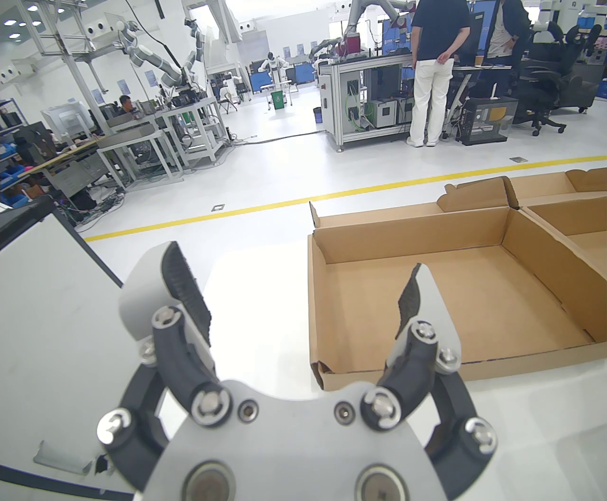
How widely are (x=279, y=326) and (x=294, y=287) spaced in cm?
7.5

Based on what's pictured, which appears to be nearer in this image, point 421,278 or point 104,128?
point 421,278

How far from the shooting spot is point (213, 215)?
2241 mm

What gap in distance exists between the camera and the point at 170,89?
307.8 centimetres

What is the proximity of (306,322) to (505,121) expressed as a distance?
356.8 centimetres

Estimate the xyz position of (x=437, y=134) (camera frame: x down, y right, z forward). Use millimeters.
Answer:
(-1330, 1575, 2434)

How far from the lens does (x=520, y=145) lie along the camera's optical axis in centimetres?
228.1

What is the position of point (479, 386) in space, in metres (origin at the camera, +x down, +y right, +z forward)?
(0.138, 0.190, 0.221)

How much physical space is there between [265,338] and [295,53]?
6.896 m

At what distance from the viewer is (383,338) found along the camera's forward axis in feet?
0.913

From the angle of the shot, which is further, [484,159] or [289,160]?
[289,160]

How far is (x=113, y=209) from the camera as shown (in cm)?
288.1

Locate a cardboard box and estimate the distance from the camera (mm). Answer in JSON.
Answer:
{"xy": [407, 236], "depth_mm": 370}

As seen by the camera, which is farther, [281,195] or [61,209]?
[61,209]

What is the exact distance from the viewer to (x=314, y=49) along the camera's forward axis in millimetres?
3415

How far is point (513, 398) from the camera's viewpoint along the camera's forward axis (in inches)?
8.08

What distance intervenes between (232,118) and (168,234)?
4255 mm

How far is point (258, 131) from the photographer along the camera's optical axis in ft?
13.682
